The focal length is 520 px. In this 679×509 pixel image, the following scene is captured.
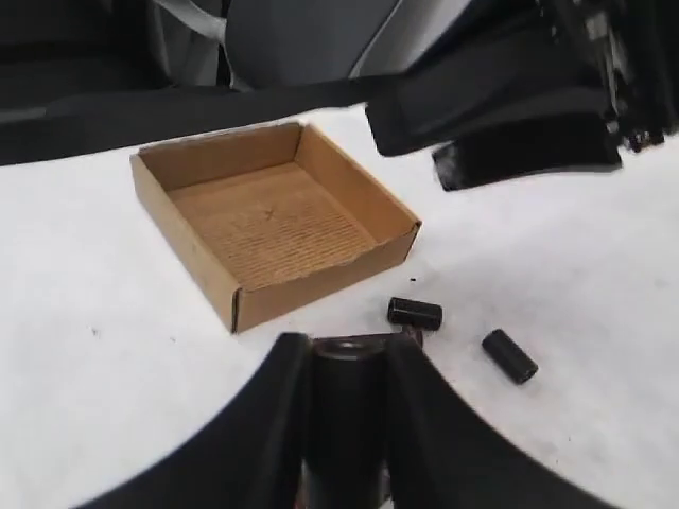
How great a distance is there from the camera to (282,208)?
455mm

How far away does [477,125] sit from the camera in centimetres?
19.1

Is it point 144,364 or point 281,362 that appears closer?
point 281,362

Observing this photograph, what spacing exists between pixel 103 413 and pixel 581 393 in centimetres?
30.3

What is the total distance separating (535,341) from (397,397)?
1.088 ft

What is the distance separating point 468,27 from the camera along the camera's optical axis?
0.187 meters

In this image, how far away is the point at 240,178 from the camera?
1.546ft

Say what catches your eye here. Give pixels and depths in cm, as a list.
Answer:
- upright black sleeve (342, 424): 10.2 cm

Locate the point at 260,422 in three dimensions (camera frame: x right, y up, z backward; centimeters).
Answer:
(-1.2, -2.9, -7.9)

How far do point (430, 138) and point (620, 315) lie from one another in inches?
13.17

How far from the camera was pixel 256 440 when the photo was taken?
0.243 ft

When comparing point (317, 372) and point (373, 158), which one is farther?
point (373, 158)

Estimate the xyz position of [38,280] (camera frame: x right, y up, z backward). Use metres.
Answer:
(-0.194, -0.031, -0.340)

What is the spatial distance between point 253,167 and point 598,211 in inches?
15.07

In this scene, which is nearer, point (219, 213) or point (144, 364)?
point (144, 364)

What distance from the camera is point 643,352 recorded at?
411 millimetres

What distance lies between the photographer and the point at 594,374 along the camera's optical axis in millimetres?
381

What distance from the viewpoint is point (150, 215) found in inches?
16.22
